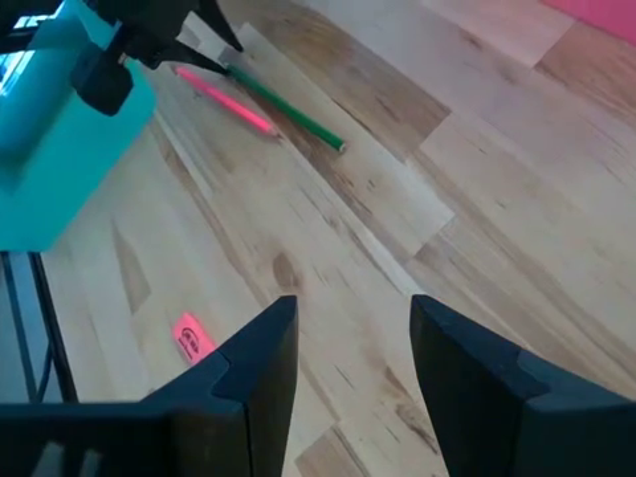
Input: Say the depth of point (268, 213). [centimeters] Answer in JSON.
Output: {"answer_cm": 32.6}
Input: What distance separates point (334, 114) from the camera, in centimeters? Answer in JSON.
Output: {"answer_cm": 31.4}
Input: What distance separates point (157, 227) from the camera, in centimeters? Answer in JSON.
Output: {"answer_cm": 39.8}
